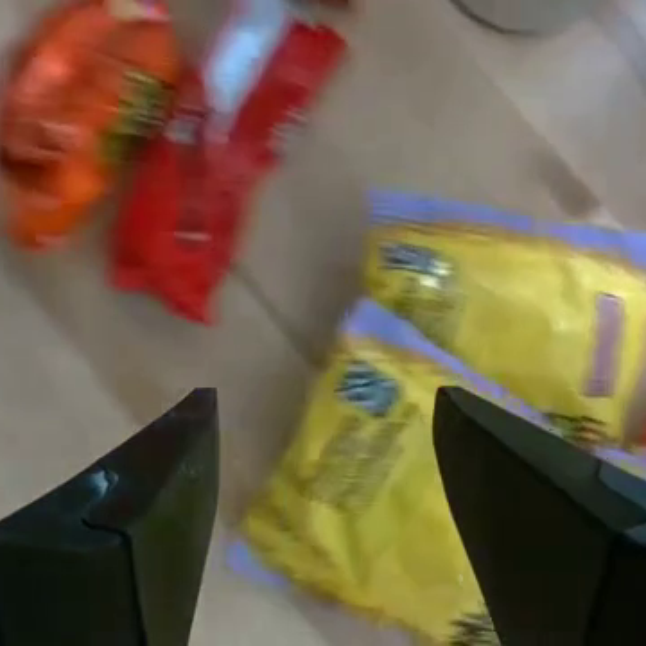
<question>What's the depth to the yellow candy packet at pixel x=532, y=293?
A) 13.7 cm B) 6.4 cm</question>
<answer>A</answer>
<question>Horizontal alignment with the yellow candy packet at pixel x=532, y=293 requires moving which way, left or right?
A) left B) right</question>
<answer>B</answer>
